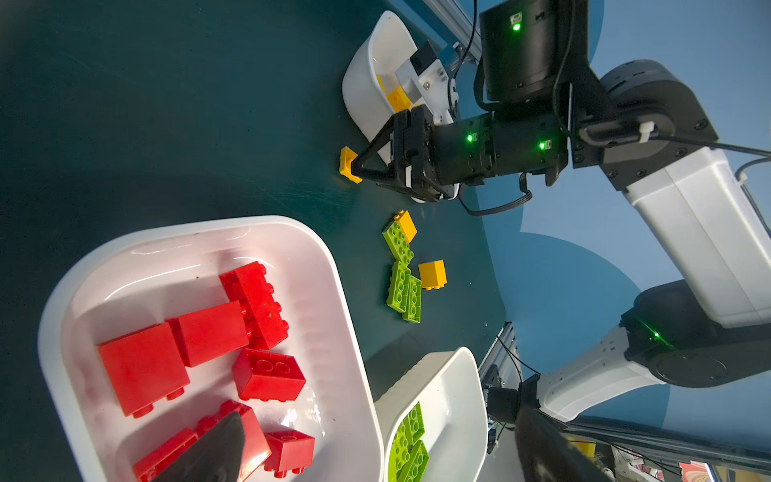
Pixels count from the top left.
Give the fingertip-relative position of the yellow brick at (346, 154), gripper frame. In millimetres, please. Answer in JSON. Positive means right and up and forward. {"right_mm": -39, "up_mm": 47, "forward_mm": 292}
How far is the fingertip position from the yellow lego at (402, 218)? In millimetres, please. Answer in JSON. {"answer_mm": 333}
